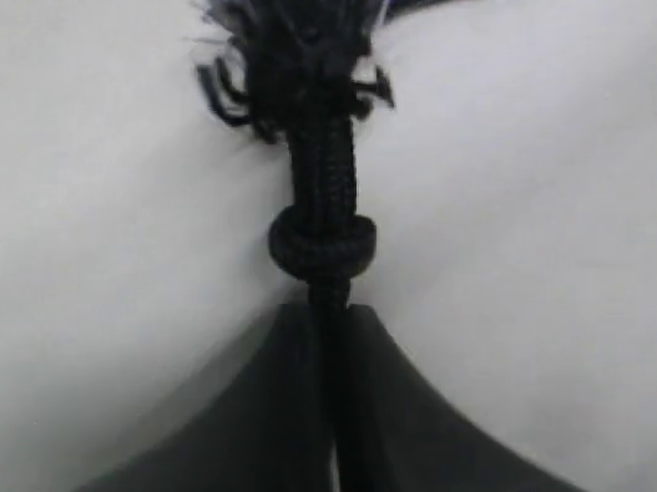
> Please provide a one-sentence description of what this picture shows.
The picture shows a black braided cord with a thick, knot-like band and frayed strands at its upper end, against a pale surface, with dark gripper jaws at the bottom.
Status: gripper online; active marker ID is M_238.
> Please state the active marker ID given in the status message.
The active marker ID is M_238.
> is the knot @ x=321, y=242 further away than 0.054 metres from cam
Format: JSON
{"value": true}
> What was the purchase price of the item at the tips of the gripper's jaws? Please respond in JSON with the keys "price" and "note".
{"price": null, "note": "The price cannot be determined from the photo."}
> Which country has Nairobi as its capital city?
Nairobi is the capital city of Kenya.
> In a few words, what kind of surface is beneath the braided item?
A plain, whitish surface.
